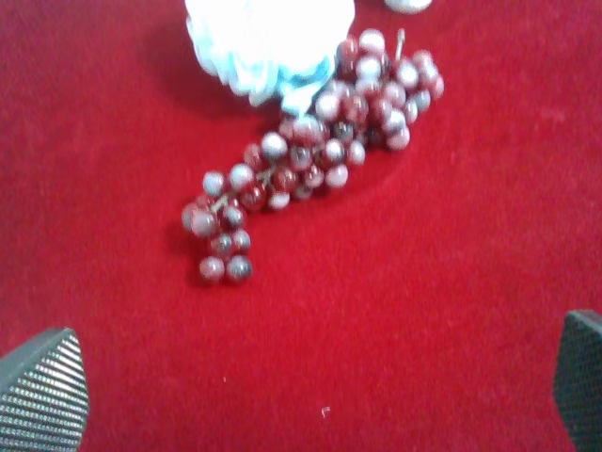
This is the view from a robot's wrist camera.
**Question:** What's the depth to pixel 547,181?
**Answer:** Roughly 0.436 metres.

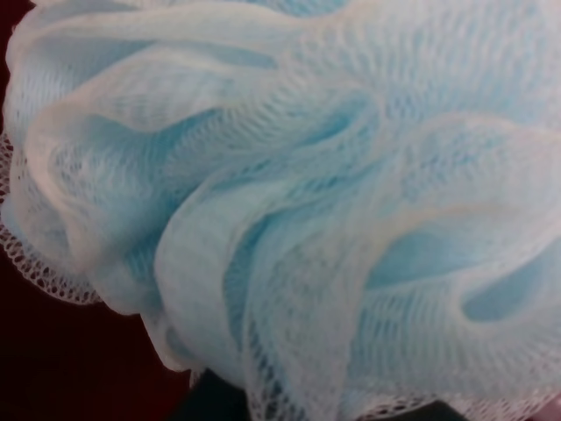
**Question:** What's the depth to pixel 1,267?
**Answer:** Roughly 0.218 metres.

